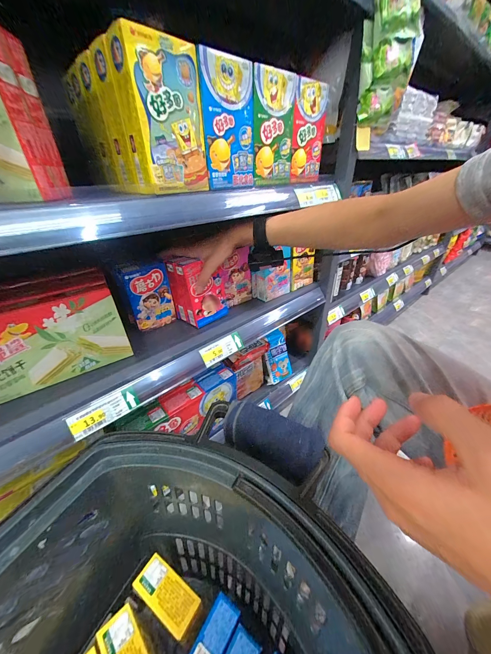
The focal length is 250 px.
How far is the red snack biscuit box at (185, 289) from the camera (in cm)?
53.6
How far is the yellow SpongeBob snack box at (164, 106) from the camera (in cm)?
31.4
